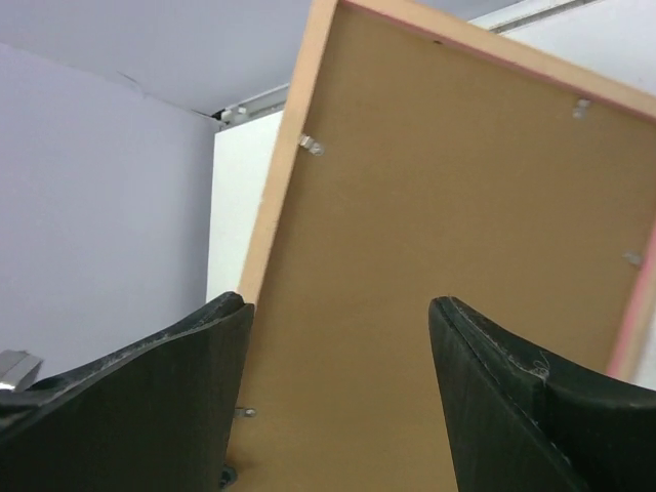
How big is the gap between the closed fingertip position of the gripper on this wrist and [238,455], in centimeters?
20.2

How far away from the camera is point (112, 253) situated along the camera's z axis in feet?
2.375

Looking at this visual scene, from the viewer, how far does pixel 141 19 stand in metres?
0.570

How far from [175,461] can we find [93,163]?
72.4 centimetres

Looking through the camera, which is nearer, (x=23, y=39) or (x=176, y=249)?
(x=23, y=39)

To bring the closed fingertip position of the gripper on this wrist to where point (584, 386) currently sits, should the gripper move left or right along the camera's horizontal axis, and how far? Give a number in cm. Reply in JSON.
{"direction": "right", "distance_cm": 3.6}

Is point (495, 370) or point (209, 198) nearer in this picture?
point (495, 370)

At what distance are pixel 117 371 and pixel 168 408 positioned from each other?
13mm

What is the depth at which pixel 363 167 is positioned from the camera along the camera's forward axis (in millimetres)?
283

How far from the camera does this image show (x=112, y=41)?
2.037 ft

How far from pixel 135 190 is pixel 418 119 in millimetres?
608

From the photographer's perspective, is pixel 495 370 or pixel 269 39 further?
pixel 269 39

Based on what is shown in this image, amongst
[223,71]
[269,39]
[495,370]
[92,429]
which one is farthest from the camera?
[223,71]

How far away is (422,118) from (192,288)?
649 millimetres

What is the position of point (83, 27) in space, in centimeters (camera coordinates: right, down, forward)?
(-32.0, -28.7, 59.0)

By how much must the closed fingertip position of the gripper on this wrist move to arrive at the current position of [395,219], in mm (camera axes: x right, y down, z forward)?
(41, -35, 141)

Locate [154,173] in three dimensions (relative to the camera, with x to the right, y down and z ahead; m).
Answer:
(-0.301, -0.126, 0.784)

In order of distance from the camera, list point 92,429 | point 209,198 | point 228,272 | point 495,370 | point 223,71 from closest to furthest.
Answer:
point 92,429
point 495,370
point 223,71
point 228,272
point 209,198

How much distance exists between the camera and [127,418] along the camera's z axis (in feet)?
0.234

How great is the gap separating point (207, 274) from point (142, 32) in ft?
1.305

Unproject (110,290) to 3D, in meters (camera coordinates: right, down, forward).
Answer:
(-0.345, 0.071, 0.718)

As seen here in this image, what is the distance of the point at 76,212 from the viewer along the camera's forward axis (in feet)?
2.250

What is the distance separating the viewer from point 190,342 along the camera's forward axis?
0.098 metres

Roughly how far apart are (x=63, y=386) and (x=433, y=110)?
0.264m

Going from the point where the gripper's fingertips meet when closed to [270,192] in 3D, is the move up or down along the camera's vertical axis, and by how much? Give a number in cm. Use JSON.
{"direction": "up", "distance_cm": 5.1}

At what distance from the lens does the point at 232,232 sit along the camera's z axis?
77.0 centimetres

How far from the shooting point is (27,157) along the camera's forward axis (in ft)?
2.090
